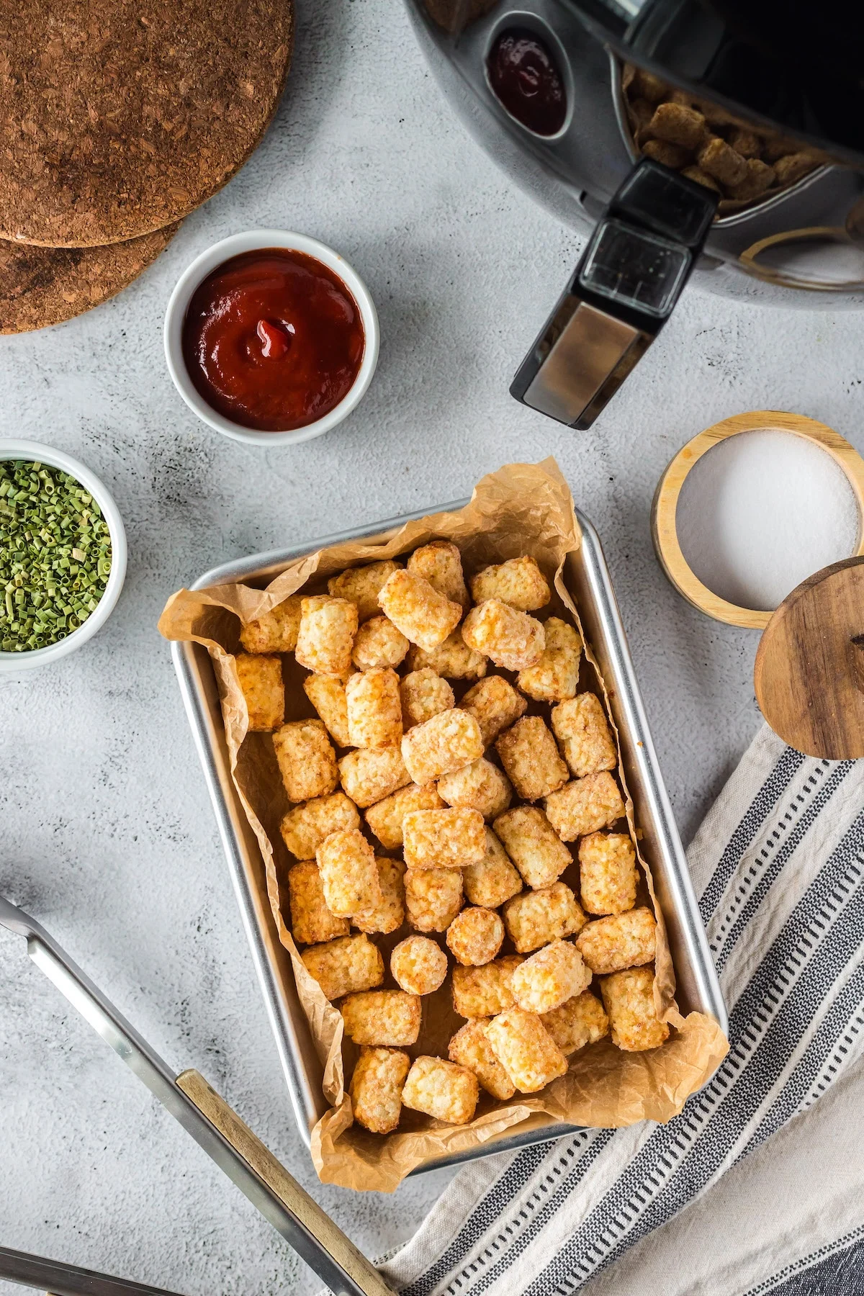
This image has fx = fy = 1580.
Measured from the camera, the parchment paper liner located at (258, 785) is 64.8 cm away.
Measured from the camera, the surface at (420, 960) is 63.1 cm away.
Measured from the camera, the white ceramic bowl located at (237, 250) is 63.9 cm away.
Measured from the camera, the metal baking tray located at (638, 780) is 63.4 cm away.
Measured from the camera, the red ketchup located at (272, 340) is 62.9 cm away.
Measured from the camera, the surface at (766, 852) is 66.7 cm away.
